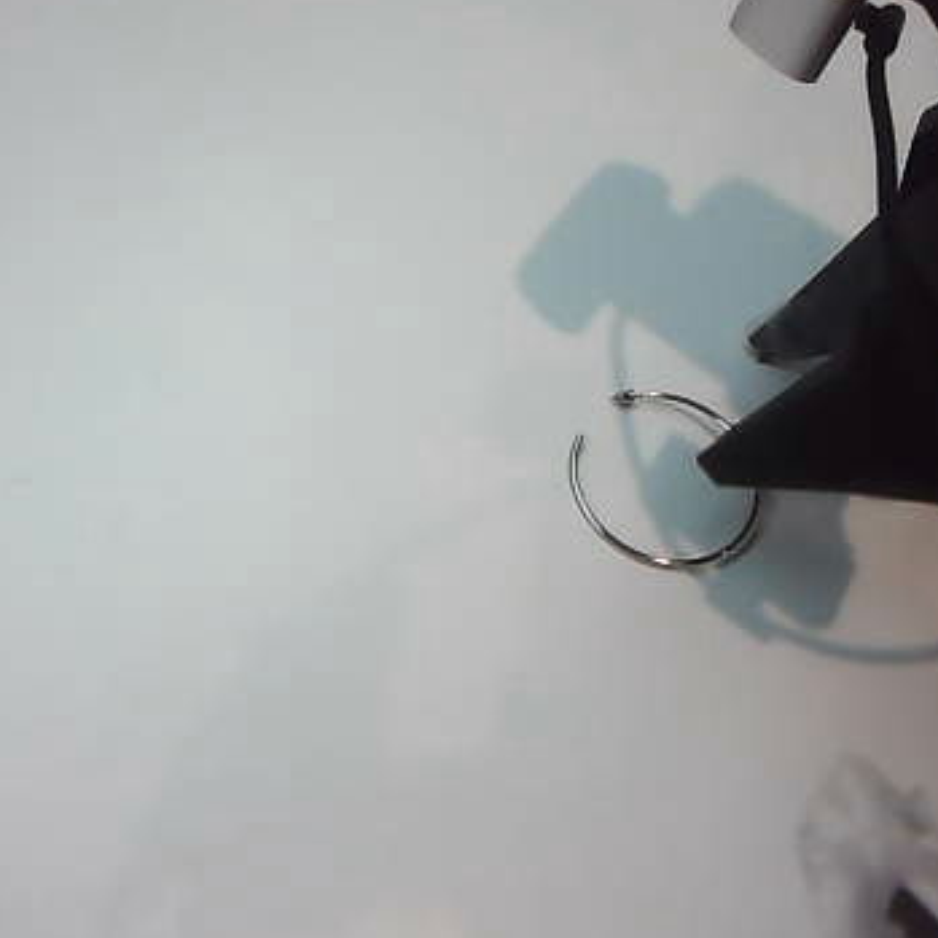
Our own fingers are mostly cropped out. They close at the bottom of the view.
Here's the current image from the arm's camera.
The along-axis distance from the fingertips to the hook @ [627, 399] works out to 0.25m.
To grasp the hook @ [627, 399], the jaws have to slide right.
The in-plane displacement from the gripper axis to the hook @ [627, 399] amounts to 0.05m to the right and 0.09m down.
